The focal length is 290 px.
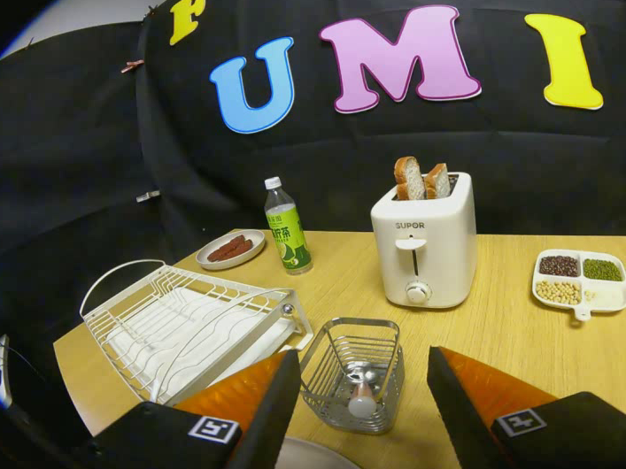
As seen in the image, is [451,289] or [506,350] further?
[451,289]

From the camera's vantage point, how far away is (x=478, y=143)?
0.518 metres

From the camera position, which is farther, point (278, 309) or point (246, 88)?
point (246, 88)

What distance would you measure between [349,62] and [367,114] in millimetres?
160

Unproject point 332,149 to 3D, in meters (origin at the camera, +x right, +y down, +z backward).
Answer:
(0.042, -0.240, -0.691)

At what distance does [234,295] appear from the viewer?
52.6 cm

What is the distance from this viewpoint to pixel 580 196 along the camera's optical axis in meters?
0.439

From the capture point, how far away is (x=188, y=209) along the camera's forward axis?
3.588 ft

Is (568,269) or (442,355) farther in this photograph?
(568,269)

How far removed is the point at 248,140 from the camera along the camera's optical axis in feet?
2.641

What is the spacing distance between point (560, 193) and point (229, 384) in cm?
70.7

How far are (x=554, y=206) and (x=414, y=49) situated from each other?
51.8cm

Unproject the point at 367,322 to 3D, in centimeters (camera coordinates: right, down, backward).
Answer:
(4.5, 8.9, -24.1)

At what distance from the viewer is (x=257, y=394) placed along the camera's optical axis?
100 mm

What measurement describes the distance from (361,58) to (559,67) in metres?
0.457

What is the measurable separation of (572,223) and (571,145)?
21.4 centimetres

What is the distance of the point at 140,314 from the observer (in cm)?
52.8

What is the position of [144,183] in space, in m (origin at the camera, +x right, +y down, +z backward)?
(-0.708, -0.238, -1.042)

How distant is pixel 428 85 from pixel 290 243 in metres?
0.480

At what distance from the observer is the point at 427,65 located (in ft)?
1.606

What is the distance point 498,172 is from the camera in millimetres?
523

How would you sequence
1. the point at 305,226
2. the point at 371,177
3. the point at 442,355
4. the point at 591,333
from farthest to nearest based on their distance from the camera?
1. the point at 305,226
2. the point at 371,177
3. the point at 591,333
4. the point at 442,355

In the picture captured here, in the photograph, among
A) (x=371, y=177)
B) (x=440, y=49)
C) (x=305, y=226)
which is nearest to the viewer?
(x=440, y=49)
